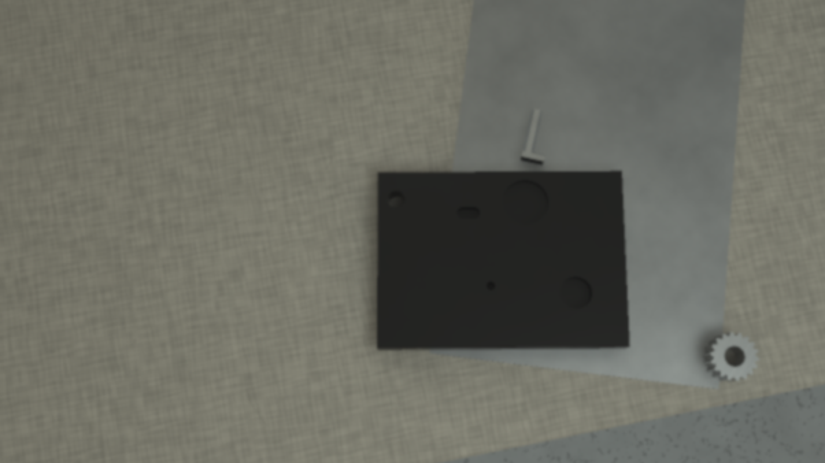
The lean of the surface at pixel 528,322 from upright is 90°.
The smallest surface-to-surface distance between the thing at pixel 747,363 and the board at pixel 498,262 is 5.4 centimeters.
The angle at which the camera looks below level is 76°.
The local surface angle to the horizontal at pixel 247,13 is 0°.
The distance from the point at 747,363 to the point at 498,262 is 18.1 centimeters.
